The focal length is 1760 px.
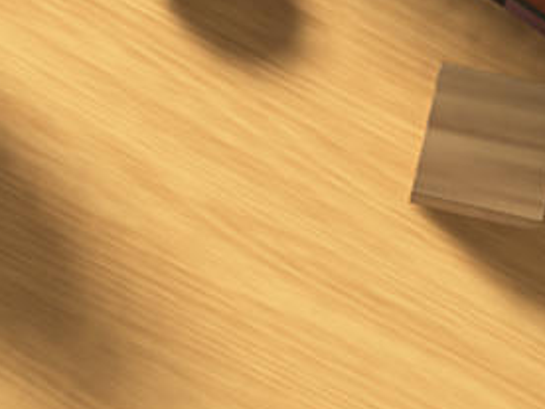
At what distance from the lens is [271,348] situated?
0.449 metres

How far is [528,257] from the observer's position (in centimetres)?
44.7

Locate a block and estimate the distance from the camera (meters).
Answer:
(490, 147), 0.417 meters

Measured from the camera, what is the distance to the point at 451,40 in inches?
17.79

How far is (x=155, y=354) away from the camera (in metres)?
0.451
